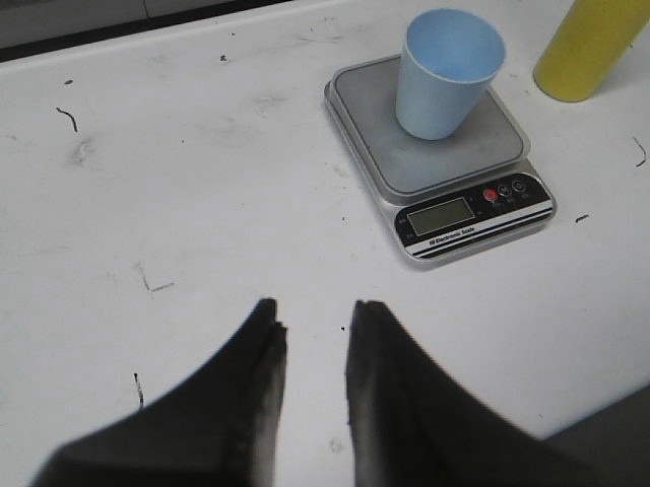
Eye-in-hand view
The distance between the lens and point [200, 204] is 0.43 meters.
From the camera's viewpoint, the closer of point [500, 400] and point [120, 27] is point [500, 400].
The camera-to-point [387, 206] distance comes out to 0.41 meters.
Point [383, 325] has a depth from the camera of 0.11 meters.
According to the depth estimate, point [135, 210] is 0.42 meters from the camera.
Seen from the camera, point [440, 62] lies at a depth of 0.42 meters.
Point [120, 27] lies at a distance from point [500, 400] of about 0.50 meters.
